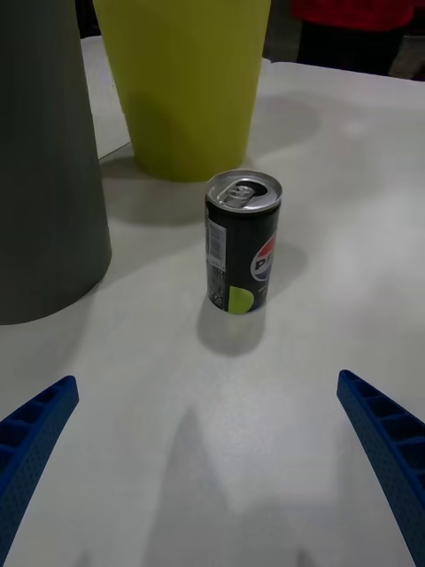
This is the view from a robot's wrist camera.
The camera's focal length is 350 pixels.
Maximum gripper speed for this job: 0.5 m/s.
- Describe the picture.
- An opened black Pepsi can stands on a white table near a yellow-green container and a dark gray one, with two blue gripper fingers in the foreground.
- depth of the spot at (x=120, y=165)
Answer in a sentence.
- The camera sees the spot at (x=120, y=165) at a depth of 479 millimeters.
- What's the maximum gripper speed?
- 0.5 m/s
- What distance separates the can near (x=242, y=242) from the camera? Answer in a sentence.
- In camera coordinates, the can near (x=242, y=242) has a depth of 233 millimeters.
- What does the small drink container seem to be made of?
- It seems to be made of metal.
- Given the spot at (x=158, y=383) and the spot at (x=147, y=281), return the one farther from the camera. Answer in a sentence.
- From the camera's viewpoint, the farther of the spot at (x=158, y=383) and the spot at (x=147, y=281) is the spot at (x=147, y=281).
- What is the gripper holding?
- The gripper isn't holding anything.
